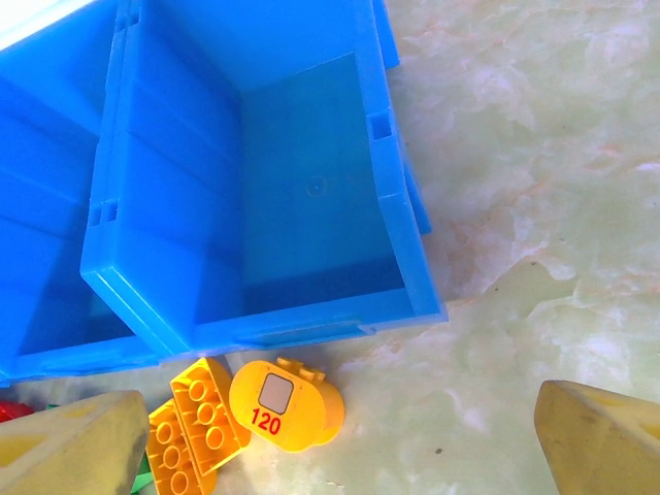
Judge whether point x=435, y=318 lies more than 10cm away from the camera. Reply YES or NO. -> YES
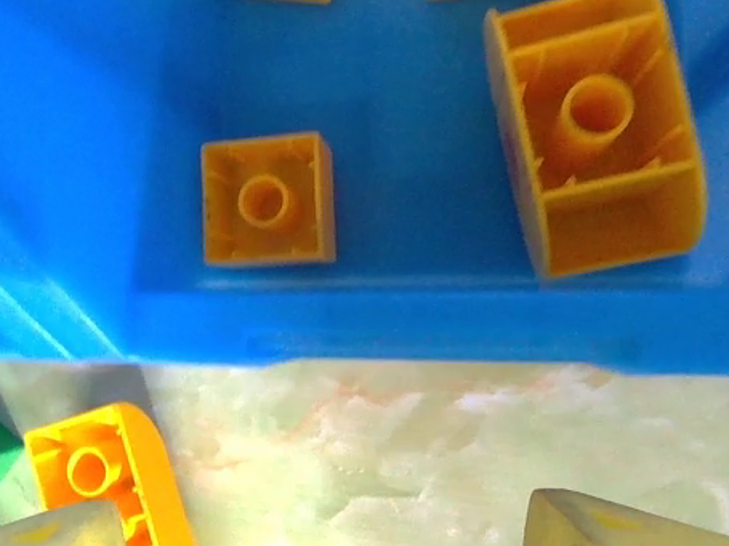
Judge whether point x=712, y=172 lies more than 7cm away from the camera. Reply YES or NO. -> YES
